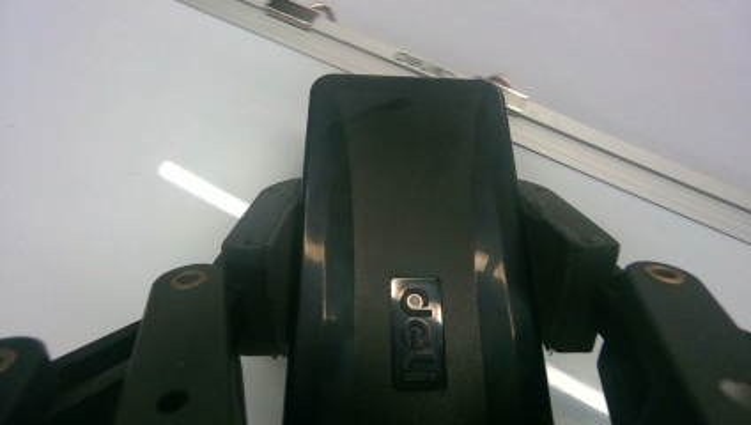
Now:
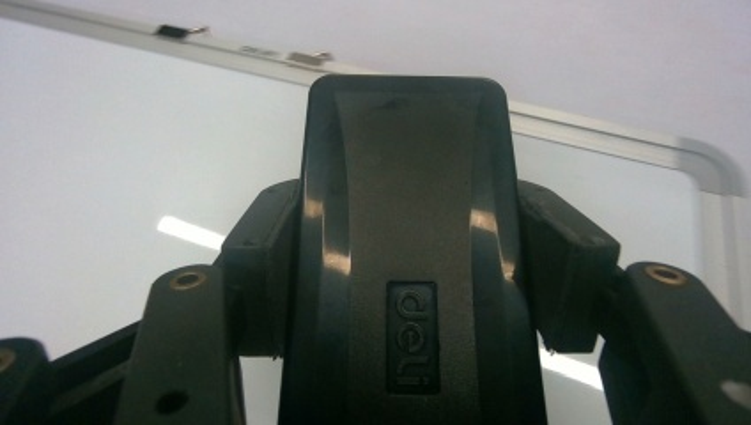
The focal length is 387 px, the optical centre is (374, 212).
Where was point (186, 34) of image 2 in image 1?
[309, 16]
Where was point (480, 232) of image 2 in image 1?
moved
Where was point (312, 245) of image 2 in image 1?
moved
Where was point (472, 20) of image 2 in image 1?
[699, 62]
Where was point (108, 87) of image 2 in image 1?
[187, 80]
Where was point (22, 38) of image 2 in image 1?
out of view
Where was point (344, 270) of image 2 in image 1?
moved
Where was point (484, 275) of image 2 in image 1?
moved
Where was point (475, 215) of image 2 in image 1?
moved
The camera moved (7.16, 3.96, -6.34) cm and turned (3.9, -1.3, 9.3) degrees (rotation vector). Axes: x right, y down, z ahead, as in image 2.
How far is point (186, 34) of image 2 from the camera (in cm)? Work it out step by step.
Same point in image 1: (309, 16)
Lens distortion: small
With the camera's turn undone = (309, 16) rotated by (-3.9, 1.3, -9.3) degrees = (292, 60)
Shift in x = 292 - 186 = 106 px
Pixels from centre = 292 - 374 = -82 px
Depth = (focal length * move right - pixels from centre * move ahead) / shift = (387 * 7.16 - (-82) * (-6.34)) / 106 = (2770.92 - 519.88) / 106 = 2251.04 / 106 = 21.2 cm
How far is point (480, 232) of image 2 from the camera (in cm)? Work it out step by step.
Same point in image 1: it moved, so can't triangulate
Depth ≈ 8.1 cm
